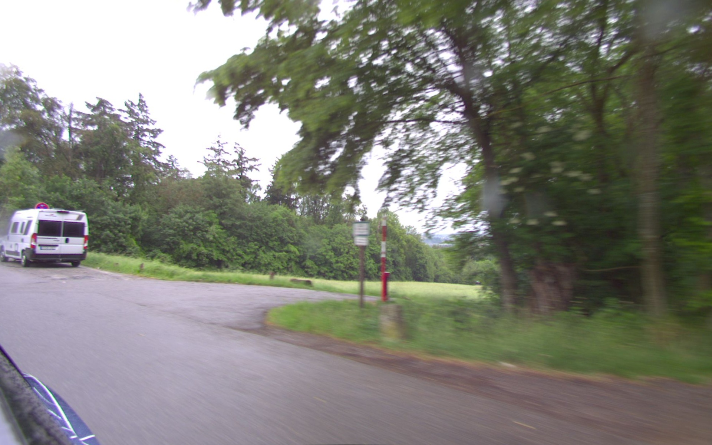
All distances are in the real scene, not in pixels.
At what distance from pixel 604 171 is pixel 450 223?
20.3 ft

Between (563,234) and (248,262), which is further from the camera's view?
(248,262)

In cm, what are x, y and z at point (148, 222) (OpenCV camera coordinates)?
(-3105, 21, 5697)

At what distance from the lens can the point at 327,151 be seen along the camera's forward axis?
8.00m

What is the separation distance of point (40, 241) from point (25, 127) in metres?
47.2

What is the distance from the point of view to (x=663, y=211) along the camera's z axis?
696 centimetres

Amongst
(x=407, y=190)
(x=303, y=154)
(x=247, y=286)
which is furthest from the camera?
(x=247, y=286)

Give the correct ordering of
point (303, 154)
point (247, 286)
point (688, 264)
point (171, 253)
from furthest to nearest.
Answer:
point (171, 253) → point (247, 286) → point (303, 154) → point (688, 264)

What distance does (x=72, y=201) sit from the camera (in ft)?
155

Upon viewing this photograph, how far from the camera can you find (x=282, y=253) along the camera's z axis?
245 feet

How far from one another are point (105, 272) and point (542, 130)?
16.8 m

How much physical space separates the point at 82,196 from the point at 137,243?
1176 cm

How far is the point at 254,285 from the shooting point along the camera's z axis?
13879 millimetres

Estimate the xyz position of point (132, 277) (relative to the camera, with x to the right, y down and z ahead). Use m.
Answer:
(-8.12, 2.06, 13.80)

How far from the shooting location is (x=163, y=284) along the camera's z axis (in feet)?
40.3

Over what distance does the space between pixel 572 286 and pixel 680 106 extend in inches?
140

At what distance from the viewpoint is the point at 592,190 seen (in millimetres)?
7405

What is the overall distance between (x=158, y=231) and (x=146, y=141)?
15.0m

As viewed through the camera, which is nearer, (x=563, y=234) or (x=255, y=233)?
(x=563, y=234)

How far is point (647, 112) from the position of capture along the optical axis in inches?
217

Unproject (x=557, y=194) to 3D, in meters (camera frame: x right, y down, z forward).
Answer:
(4.38, -0.55, 7.82)

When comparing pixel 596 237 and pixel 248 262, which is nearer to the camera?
pixel 596 237

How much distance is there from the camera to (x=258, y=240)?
68.4 meters
